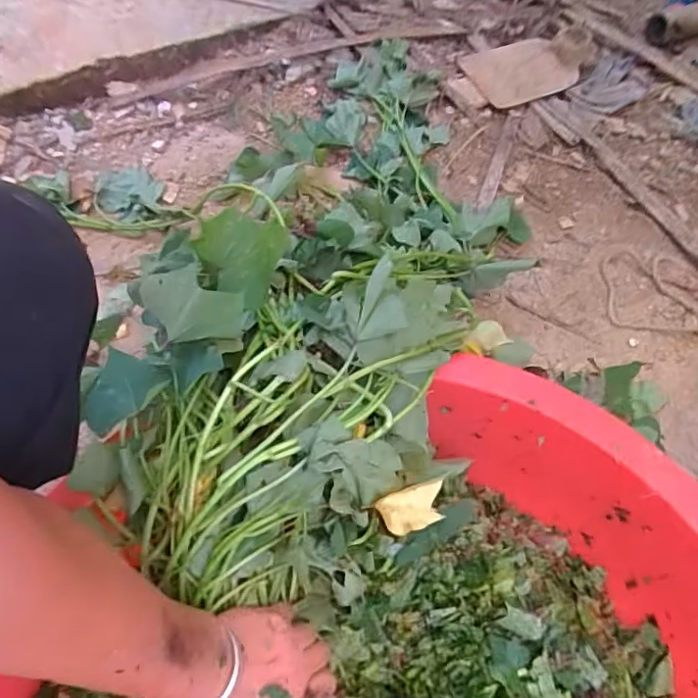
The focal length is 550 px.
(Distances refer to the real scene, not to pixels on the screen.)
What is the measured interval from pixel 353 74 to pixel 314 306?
0.66 metres

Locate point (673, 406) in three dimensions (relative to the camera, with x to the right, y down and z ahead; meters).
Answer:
(0.419, 0.074, 0.706)

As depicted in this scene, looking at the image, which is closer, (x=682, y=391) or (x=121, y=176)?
(x=682, y=391)

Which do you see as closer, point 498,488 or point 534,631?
point 534,631

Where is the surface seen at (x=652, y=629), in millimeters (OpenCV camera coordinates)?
(293, 271, 529)

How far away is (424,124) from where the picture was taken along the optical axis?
0.94 m

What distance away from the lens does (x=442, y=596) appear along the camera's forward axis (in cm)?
51.0

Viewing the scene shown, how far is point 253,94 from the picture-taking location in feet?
3.28

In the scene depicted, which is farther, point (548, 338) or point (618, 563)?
point (548, 338)

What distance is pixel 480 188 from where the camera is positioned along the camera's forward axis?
0.88m

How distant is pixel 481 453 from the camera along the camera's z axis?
0.60m

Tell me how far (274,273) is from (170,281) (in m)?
0.10

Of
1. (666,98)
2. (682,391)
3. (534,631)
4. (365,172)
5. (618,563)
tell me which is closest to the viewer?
(534,631)

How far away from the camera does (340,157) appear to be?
910 millimetres

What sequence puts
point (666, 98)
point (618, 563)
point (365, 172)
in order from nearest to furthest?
point (618, 563), point (365, 172), point (666, 98)

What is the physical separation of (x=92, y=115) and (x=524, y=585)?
991mm

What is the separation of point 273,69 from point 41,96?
39.8 cm

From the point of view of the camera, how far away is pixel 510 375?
0.54m

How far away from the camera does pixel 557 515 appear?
59.1 cm

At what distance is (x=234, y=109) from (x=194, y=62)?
0.12 metres

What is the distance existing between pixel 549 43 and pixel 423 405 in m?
0.81

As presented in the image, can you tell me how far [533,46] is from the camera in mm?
996

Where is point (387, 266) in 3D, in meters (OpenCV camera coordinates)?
(0.034, -0.073, 0.484)
